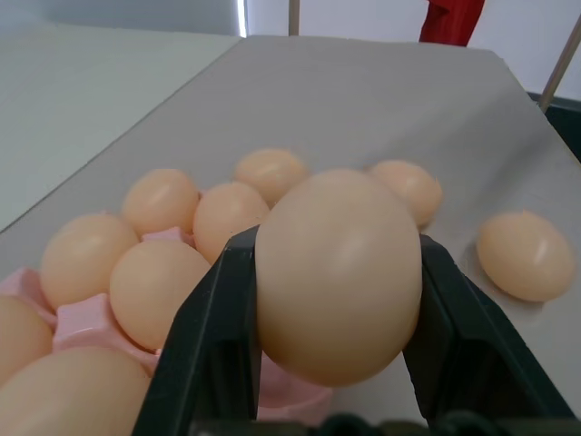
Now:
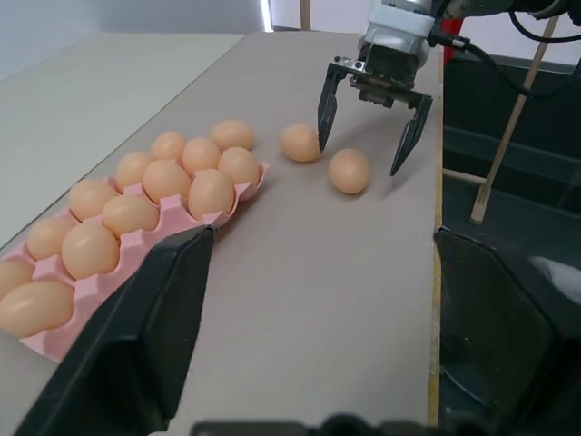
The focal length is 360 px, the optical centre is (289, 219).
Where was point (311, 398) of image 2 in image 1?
out of view
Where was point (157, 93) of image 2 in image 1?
[127, 103]
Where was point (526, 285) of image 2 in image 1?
on the gripper
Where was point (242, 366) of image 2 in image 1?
out of view
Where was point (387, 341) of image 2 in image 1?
out of view
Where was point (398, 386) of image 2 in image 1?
out of view
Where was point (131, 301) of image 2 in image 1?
on the gripper
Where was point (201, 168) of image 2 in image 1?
hidden
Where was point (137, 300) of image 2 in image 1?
on the gripper
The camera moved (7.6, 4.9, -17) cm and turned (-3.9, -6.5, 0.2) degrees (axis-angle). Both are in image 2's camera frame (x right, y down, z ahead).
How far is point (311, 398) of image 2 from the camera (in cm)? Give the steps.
In image 1: out of view, so can't triangulate
Estimated depth ≈ 20.9 cm
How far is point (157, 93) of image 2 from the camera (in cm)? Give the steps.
In image 1: (127, 103)
Lens distortion: small
With the camera's turn undone = (127, 103) rotated by (3.9, 6.5, -0.2) degrees = (170, 82)
Shift in x = 170 - 157 = 13 px
Pixels from centre = 170 - 289 = -119 px
Depth = (focal length · move right - pixels from centre · move ahead) / shift = (360 · 7.6 - (-119) · (-17)) / 13 = (2736 - 2023) / 13 = 713 / 13 = 54.8 cm
